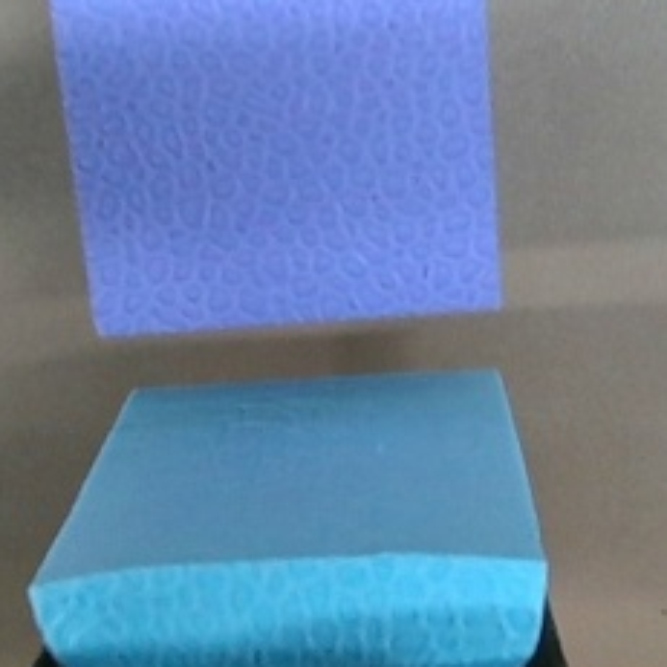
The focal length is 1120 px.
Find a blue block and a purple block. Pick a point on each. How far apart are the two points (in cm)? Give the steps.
Blue block: at (293, 648), depth: about 12.6 cm
Purple block: at (269, 151), depth: about 15.5 cm
Difference in the image plane: about 5.8 cm
Depth difference = 15.5 - 12.6 = 2.9 cm
Distance = sqrt(difference in the image plane^2 + depth difference^2) = sqrt(5.8^2 + 2.9^2) = 6.5 cm
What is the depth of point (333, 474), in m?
0.14
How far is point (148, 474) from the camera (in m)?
0.15
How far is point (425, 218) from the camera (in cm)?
15.7
